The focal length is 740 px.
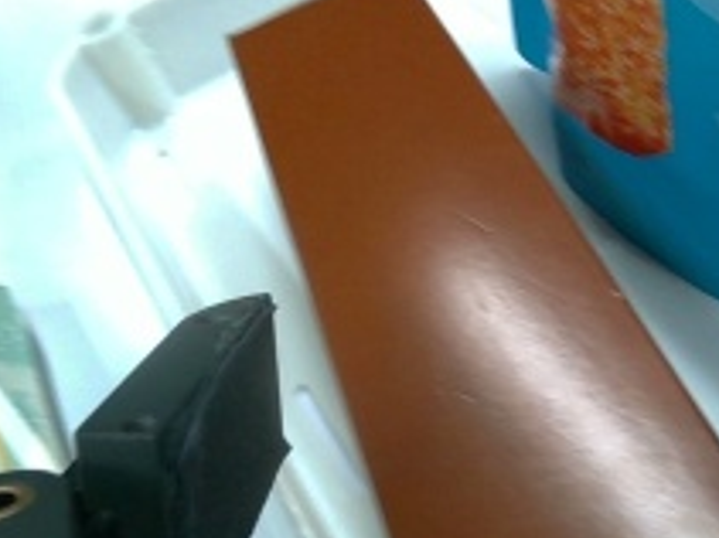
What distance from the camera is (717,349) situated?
159 mm

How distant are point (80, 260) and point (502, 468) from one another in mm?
181

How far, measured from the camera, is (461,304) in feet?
0.415

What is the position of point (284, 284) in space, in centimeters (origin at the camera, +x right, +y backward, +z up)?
(-2.0, -21.3, -0.5)

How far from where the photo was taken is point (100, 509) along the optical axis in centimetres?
7.1

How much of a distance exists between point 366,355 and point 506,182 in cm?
4.3

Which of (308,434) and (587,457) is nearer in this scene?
(587,457)

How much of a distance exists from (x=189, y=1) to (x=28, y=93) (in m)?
0.095

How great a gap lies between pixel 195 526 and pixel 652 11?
0.379 feet

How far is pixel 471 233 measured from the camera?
0.135m

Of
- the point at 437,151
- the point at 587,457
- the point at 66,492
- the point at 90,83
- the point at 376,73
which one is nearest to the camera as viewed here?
the point at 66,492

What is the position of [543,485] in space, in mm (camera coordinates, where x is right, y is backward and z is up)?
(27, -103, -31)

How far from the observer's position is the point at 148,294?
22.7cm

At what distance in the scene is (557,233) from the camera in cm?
12.9

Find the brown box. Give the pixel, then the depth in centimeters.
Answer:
(550, 427), 10.8 centimeters

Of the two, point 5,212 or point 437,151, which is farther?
point 5,212

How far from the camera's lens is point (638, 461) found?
100 millimetres

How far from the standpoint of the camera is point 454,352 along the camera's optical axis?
0.121 metres
